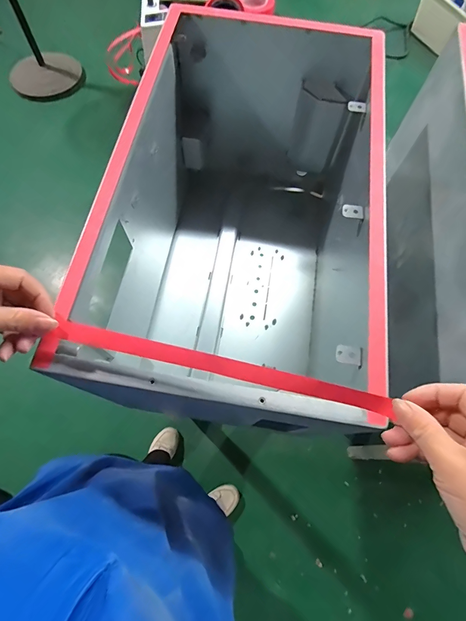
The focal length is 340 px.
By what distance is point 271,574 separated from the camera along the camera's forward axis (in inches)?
43.75

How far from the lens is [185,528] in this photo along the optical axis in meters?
0.408

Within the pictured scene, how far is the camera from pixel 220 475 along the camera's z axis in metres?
1.187

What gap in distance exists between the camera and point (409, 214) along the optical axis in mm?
534

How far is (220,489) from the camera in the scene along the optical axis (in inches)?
45.19

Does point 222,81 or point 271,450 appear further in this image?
point 271,450

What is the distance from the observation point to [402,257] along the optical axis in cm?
53.1

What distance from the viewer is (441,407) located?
0.243m

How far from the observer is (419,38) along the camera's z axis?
1038 millimetres

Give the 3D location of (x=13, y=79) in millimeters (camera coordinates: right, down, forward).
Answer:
(-1193, -1261, 1845)

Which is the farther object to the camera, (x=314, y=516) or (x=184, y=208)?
(x=314, y=516)

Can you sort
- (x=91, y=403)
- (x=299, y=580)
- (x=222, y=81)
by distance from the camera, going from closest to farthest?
(x=222, y=81)
(x=299, y=580)
(x=91, y=403)

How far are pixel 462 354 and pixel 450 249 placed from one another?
13.5 cm

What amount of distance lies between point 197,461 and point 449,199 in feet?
3.648

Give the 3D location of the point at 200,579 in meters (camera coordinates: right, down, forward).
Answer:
(-0.034, 0.282, 0.356)

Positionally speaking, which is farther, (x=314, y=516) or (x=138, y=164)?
(x=314, y=516)

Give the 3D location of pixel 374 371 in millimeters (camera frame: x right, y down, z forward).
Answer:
(124, 53, 296)

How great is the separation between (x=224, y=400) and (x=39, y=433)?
1372mm

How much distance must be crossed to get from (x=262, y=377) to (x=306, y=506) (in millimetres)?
1120

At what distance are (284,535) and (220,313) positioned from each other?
3.066ft

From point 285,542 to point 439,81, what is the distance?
129.9 cm

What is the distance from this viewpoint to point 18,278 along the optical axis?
268mm

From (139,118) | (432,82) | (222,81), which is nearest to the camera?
(139,118)
